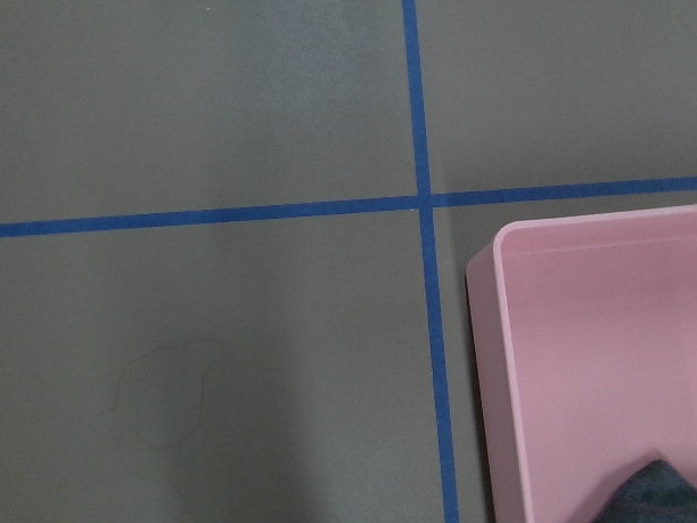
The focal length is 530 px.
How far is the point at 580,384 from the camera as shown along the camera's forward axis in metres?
0.379

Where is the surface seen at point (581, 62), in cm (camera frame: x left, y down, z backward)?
(-17.6, -15.1, -39.7)

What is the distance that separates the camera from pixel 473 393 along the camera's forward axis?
378 millimetres

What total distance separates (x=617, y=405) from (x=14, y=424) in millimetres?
429

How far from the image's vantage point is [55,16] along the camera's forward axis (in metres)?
0.393

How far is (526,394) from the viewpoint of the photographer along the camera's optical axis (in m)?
0.377

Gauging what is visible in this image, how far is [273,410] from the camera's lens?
37.5 centimetres

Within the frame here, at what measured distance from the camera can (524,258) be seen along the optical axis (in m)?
0.385

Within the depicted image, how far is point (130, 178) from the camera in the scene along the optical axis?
0.385 metres

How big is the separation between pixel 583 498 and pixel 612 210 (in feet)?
0.681

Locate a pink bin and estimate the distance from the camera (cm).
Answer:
(593, 361), 38.0 cm

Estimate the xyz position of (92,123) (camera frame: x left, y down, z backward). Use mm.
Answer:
(189, -102, -388)

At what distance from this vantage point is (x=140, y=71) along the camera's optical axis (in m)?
0.391

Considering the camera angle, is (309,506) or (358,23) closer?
(309,506)

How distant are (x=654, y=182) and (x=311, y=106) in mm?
261

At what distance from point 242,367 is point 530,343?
20.7cm
